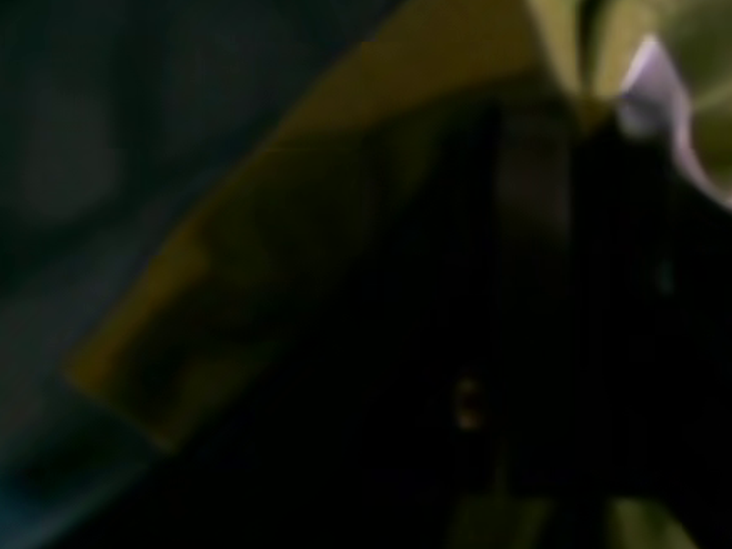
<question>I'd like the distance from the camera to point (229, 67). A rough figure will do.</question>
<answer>Approx. 20 centimetres.</answer>
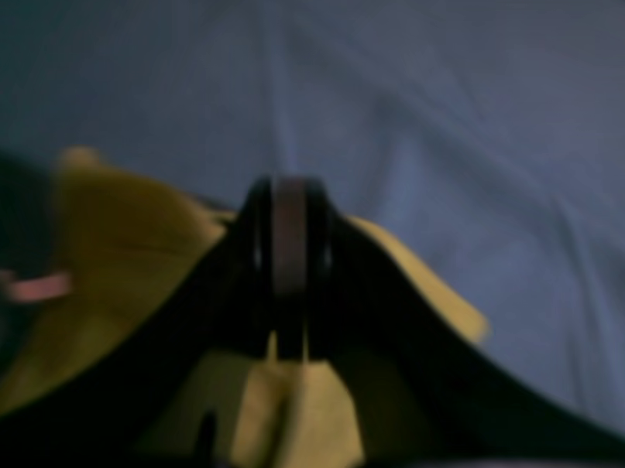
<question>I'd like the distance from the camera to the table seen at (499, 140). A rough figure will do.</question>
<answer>Approx. 27 centimetres.</answer>
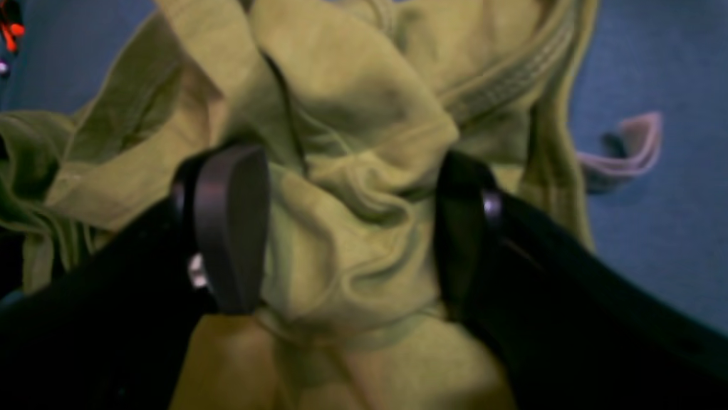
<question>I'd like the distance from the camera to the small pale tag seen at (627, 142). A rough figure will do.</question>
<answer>Approx. 9 centimetres.</answer>
